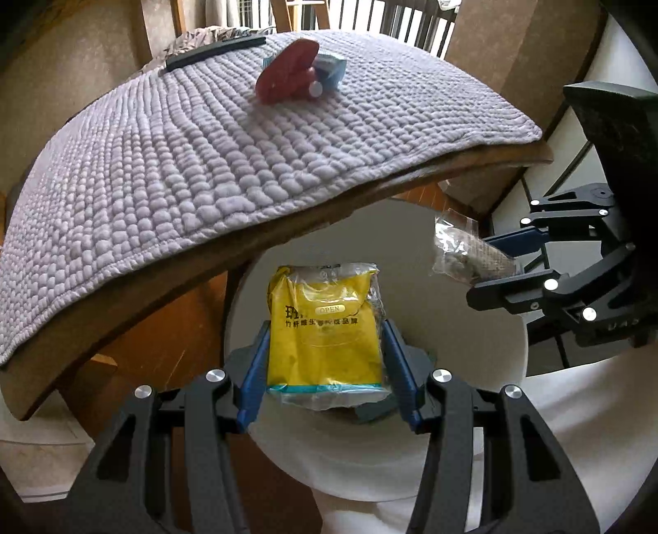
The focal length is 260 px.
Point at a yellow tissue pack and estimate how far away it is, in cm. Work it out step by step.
Pixel: (327, 312)
Opposite edges: (270, 339), (378, 334)
Size in pixels = sqrt((378 - 270)**2 + (339 - 334)**2) = 108 px
Physical size ~ 4.3 cm
Distance = focal length * physical size / size in pixels = 260 * 4.3 / 108 = 10.4 cm
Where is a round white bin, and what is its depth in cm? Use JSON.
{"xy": [325, 464], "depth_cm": 15.1}
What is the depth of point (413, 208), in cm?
22.6
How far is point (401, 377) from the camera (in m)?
0.076
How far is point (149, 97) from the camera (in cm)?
18.0
